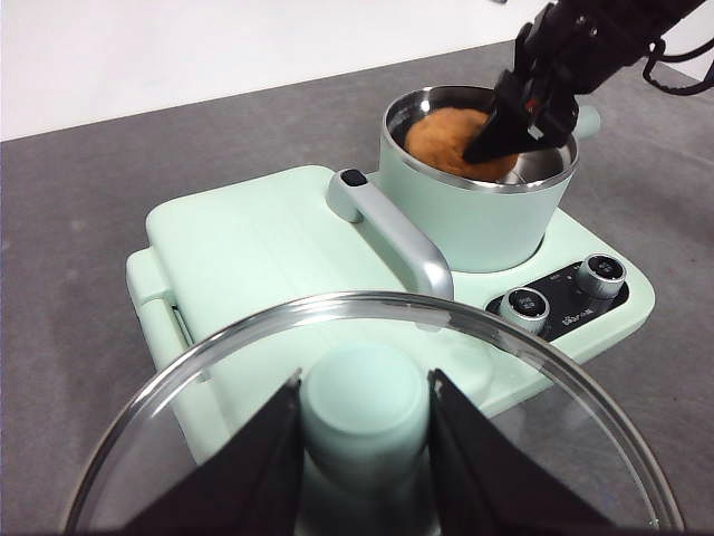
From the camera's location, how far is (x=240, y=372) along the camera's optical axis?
0.595 ft

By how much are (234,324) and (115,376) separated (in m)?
0.26

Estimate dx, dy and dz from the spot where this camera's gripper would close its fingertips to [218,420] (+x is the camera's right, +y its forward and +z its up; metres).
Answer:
(-0.051, 0.049, -0.022)

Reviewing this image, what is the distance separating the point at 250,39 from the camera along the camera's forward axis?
2.221 ft

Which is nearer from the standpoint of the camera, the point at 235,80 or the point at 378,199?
the point at 378,199

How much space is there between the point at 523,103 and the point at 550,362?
0.25 meters

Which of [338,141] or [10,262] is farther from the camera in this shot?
[338,141]

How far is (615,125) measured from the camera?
72.3cm

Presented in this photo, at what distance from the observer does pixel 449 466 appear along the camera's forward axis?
8.2cm

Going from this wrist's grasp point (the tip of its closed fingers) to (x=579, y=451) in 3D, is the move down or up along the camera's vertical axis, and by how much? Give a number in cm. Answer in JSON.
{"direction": "down", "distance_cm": 2.7}

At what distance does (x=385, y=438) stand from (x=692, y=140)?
78.4 cm

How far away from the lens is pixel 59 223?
50.4 centimetres

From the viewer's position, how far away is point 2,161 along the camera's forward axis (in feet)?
1.87

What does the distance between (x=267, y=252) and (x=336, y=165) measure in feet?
0.88

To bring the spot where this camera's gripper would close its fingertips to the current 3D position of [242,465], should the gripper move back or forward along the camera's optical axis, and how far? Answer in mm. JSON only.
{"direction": "back", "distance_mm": 42}

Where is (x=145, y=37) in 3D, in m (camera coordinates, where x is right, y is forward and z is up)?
(-0.262, 0.608, 0.276)

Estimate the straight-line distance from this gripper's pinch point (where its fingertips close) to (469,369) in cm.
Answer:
7.5

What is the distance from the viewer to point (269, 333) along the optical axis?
0.18 m

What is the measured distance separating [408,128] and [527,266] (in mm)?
154

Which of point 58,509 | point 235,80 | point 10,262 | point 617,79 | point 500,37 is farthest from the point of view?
point 500,37

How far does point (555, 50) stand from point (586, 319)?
192 mm

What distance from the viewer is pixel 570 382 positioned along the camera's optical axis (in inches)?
6.61

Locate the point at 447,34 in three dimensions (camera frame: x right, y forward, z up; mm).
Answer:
(136, 842, 388)

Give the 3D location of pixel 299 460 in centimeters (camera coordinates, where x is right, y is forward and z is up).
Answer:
(-1.3, 9.9, -3.8)

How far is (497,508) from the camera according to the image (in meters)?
0.07

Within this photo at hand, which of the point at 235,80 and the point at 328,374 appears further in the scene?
the point at 235,80

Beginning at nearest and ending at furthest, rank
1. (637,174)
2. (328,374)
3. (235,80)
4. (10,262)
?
(328,374), (10,262), (637,174), (235,80)
